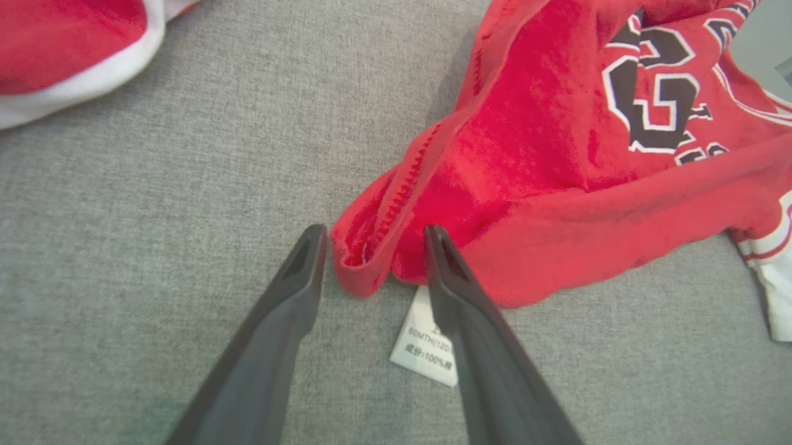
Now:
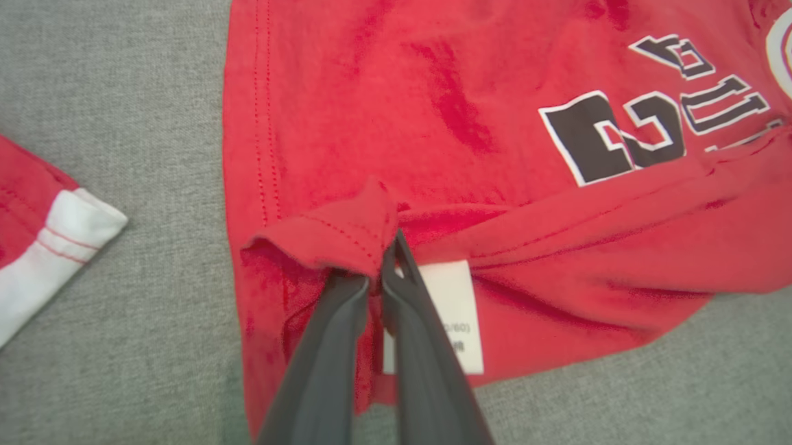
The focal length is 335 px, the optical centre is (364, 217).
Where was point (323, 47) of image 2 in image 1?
out of view
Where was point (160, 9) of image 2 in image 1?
out of view
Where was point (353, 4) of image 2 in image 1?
out of view
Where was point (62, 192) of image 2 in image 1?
out of view
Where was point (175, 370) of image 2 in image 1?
[356, 14]
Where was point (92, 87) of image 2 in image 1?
out of view
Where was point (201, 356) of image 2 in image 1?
[372, 16]
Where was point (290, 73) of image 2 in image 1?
out of view
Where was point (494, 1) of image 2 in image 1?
out of view
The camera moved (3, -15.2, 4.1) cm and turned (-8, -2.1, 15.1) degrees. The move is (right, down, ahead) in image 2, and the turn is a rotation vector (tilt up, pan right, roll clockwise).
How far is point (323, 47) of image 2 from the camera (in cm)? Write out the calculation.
In image 1: out of view, so can't triangulate
Estimated depth ≈ 14.4 cm
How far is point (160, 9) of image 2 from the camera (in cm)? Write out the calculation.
In image 1: out of view, so can't triangulate
Estimated depth ≈ 13.7 cm
